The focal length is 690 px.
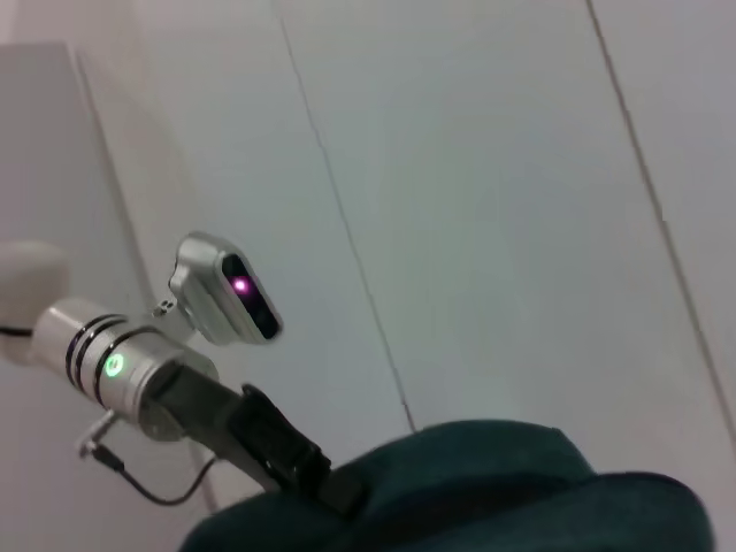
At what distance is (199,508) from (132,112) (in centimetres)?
84.4

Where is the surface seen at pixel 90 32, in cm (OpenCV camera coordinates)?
(-55.5, -47.8, 136.7)

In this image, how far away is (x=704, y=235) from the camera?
0.48 metres

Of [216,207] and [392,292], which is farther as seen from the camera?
[216,207]

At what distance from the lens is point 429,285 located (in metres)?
0.71

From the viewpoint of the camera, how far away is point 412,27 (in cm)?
65.4

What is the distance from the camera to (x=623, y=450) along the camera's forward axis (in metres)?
0.57

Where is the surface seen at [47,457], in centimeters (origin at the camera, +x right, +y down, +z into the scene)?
(-66.1, 36.1, 141.8)

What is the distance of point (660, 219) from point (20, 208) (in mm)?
1343

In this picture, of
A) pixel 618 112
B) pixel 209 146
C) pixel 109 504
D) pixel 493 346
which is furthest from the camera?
pixel 109 504

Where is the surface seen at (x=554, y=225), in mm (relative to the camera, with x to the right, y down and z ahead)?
(148, -43, 575)

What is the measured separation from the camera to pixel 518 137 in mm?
584

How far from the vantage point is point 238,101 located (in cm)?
94.9

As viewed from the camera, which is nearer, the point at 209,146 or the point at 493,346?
the point at 493,346

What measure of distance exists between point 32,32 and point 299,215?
1170mm

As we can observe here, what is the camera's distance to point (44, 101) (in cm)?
150.6

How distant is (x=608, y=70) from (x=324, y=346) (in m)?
0.52

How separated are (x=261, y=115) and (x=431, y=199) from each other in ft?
1.09

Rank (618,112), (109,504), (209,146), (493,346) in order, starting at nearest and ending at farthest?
(618,112)
(493,346)
(209,146)
(109,504)

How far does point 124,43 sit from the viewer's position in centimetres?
123.4

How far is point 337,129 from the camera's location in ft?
2.56

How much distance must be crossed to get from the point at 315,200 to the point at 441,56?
27.4 cm
